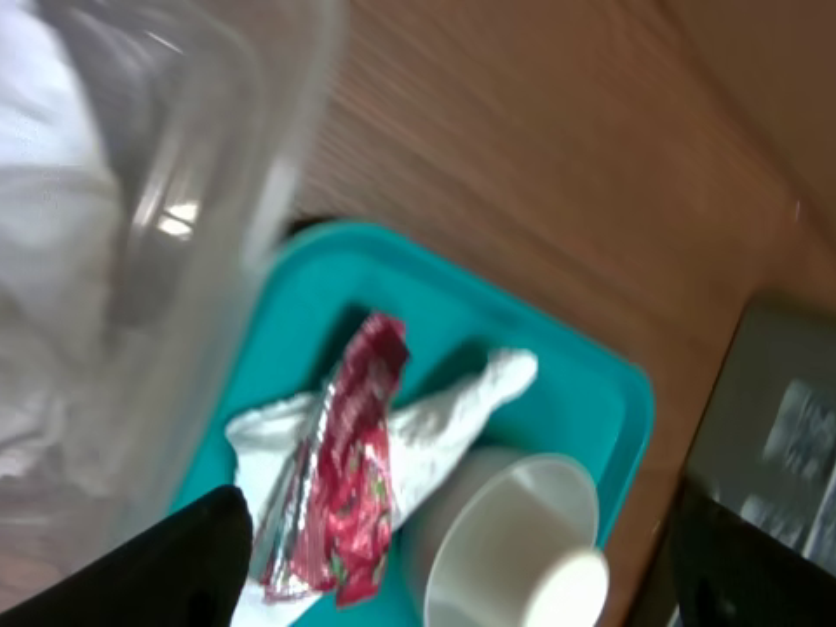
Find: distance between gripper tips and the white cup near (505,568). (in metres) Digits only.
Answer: 0.184
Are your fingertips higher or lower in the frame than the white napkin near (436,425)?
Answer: Lower
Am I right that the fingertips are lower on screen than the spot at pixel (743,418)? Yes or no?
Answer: Yes
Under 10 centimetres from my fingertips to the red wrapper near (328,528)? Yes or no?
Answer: No
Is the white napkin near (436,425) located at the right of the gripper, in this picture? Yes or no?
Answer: No
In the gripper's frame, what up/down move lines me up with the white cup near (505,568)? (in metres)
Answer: 0.145 down
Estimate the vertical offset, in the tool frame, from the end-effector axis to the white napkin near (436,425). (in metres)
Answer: 0.098 down
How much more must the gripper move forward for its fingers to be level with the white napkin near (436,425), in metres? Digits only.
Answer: 0.154
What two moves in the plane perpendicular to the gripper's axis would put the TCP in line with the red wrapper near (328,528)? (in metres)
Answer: 0.061 left and 0.126 down
